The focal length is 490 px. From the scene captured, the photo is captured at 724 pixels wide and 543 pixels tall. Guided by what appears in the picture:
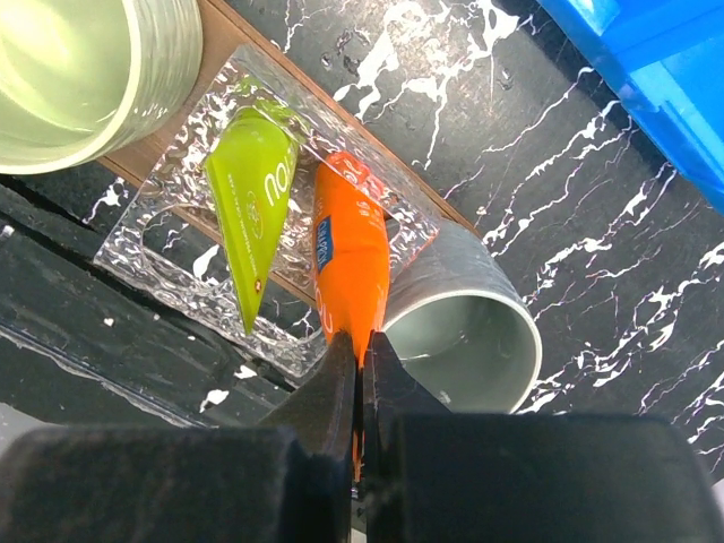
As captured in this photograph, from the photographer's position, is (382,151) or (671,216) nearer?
(382,151)

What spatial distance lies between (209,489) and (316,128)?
0.517 feet

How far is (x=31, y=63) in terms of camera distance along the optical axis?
0.21 metres

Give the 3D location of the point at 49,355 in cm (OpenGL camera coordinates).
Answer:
(-20.4, -5.5, -31.9)

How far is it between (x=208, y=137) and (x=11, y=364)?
0.830 feet

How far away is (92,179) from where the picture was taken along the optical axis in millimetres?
277

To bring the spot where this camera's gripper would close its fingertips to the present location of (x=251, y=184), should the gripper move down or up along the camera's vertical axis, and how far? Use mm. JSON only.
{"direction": "up", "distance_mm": 41}

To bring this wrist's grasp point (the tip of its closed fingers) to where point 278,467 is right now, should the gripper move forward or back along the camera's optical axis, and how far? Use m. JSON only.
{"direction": "back", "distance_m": 0.117}

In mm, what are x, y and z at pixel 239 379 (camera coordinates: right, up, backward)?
(-89, -78, -354)

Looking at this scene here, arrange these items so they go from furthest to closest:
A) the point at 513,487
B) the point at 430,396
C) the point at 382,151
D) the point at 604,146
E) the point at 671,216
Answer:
the point at 671,216
the point at 604,146
the point at 382,151
the point at 430,396
the point at 513,487

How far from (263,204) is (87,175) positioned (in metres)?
0.20

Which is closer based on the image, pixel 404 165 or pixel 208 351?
pixel 404 165

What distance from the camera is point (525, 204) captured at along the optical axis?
1.050 feet

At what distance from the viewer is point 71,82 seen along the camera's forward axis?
220 millimetres

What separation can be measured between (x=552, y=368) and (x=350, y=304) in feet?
0.98

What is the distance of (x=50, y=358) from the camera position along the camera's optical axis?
12.60 inches

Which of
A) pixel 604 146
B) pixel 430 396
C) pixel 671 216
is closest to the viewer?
pixel 430 396

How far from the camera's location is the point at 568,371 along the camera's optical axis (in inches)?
15.40

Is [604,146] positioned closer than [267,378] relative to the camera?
Yes

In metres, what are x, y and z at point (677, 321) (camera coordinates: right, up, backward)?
(0.251, -0.040, -0.383)

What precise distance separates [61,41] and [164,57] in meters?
0.08

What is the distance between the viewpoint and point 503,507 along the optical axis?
0.099 ft

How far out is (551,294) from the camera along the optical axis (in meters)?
0.35

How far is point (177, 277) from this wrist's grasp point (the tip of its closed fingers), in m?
0.09

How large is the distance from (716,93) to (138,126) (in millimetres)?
331

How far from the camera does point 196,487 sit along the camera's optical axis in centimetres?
3.1

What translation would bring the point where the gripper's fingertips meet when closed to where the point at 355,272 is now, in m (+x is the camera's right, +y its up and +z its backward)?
(0.004, 0.019, -0.003)
